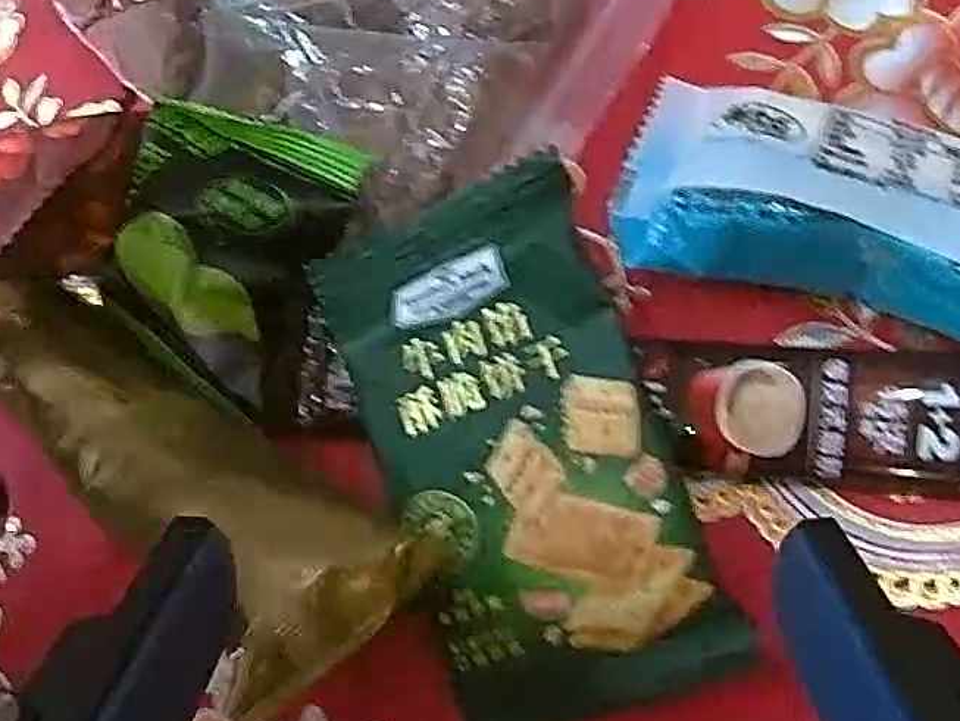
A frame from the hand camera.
- the green cracker packet seen at (509,420) width (real): 5 cm.
- the blue packet seen at (746,187) to the green cracker packet seen at (509,420) straight line: 6 cm.
- the green cracker packet seen at (509,420) maximum length: 9 cm.
